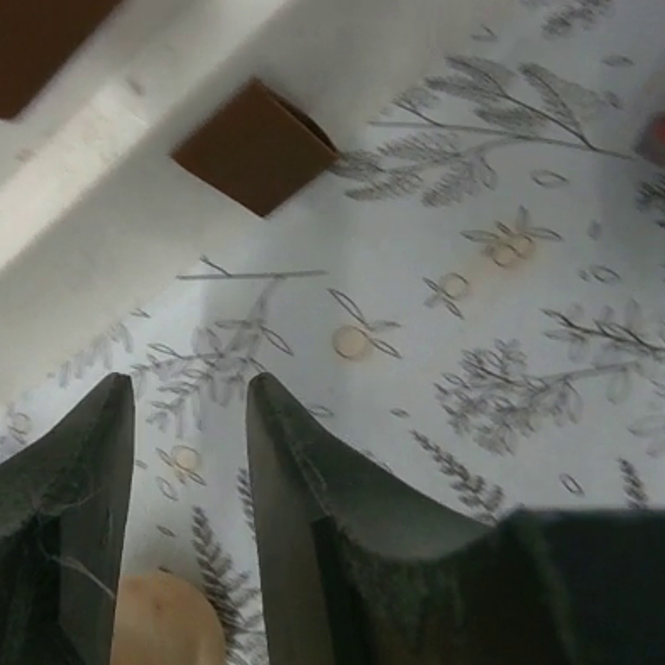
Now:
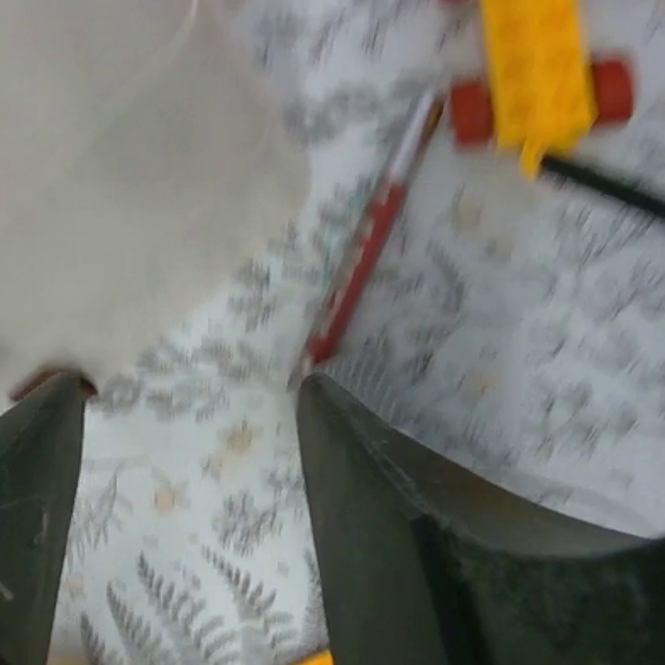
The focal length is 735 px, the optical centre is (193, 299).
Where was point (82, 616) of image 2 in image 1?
[196, 510]
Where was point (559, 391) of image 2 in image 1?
out of view
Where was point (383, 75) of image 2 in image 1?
out of view
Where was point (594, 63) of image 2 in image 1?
out of view
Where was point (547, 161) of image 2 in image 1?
out of view
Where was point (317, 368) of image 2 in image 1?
out of view
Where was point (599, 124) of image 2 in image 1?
out of view
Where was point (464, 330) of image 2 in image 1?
out of view
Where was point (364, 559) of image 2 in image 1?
on the gripper
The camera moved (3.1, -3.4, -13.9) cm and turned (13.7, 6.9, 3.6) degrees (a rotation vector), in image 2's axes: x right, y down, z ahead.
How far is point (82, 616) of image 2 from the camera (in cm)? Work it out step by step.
Match in image 1: (196, 510)
Lens distortion: small
With the camera's turn undone = (196, 510) rotated by (-13.7, -6.9, -3.6) degrees = (123, 723)
Disparity in y = 723 − 616 = 107 px
Pixels from centre = 723 − 299 = 424 px
Depth = (focal length × move down − pixels from centre × move ahead) / disparity = (735 × (-3.4) − 424 × (-13.9)) / 107 = (-2499 − (-5893.6)) / 107 = 3394.6 / 107 = 31.7 cm
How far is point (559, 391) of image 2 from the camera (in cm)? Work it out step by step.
Match in image 1: out of view, so can't triangulate
Depth ≈ 27.1 cm
